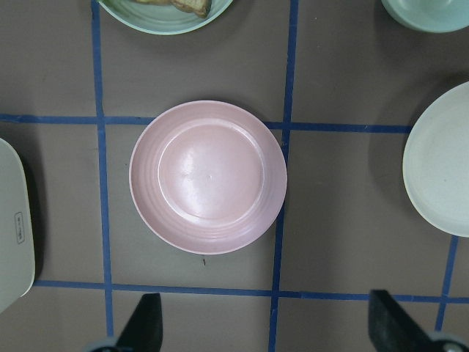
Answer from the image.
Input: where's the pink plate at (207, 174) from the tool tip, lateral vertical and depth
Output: 0.053 metres to the left, 0.028 metres up and 0.302 metres forward
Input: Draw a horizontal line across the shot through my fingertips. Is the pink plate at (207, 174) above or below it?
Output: above
